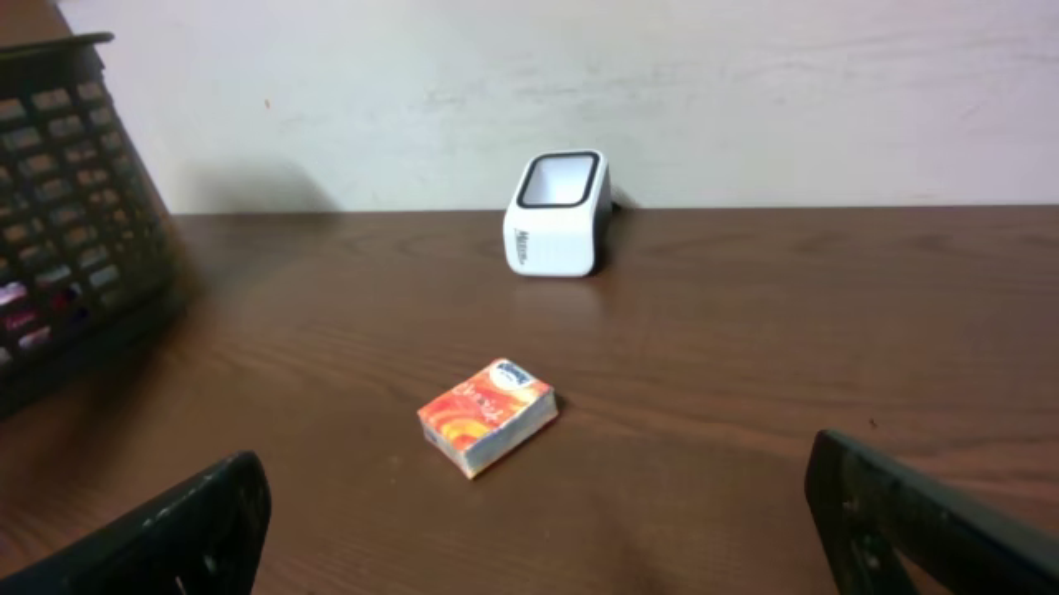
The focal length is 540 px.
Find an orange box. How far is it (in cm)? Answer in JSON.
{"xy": [487, 414], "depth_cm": 32.7}
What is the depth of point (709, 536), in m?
0.262
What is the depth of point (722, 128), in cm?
54.6
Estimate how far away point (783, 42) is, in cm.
48.6
